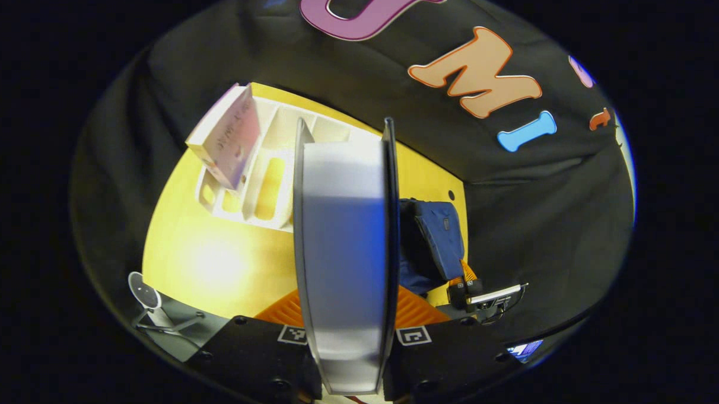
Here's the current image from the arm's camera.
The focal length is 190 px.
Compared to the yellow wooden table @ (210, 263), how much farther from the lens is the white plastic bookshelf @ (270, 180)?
12.6 centimetres
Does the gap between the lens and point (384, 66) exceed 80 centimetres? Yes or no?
no
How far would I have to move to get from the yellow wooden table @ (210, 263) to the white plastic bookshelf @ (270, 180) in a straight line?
24.4 centimetres
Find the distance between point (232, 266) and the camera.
29.0 centimetres
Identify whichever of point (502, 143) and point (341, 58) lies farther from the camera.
point (502, 143)
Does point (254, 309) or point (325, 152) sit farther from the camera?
point (254, 309)
